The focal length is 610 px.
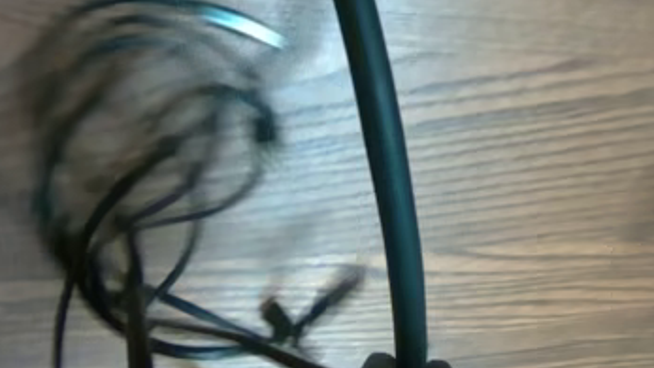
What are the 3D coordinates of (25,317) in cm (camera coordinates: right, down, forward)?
(-15.2, 6.8, 33.9)

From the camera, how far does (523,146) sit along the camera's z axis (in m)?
0.368

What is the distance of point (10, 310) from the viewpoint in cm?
33.7

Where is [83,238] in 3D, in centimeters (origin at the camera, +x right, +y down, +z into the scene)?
(-12.3, 2.8, 33.6)

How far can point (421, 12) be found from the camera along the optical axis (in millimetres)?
343

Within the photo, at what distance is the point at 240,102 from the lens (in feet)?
1.102

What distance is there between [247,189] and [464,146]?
5.06 inches

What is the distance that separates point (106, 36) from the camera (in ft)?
1.049

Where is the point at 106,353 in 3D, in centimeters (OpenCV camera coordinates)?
(-11.6, 9.1, 34.9)

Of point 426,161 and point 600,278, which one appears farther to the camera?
point 600,278

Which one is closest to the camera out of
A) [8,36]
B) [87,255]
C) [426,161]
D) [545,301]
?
[8,36]

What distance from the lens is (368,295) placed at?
0.369 m

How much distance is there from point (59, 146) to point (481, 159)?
9.01 inches

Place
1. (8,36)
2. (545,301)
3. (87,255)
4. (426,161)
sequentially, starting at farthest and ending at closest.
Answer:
1. (545,301)
2. (426,161)
3. (87,255)
4. (8,36)

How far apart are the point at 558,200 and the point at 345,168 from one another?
14.2 centimetres

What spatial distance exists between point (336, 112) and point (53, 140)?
0.142 metres

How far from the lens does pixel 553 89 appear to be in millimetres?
365

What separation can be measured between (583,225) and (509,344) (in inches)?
3.64

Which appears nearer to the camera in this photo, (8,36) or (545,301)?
(8,36)

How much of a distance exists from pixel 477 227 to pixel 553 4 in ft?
0.473

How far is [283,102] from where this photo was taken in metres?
0.340

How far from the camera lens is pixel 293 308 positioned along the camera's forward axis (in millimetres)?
362
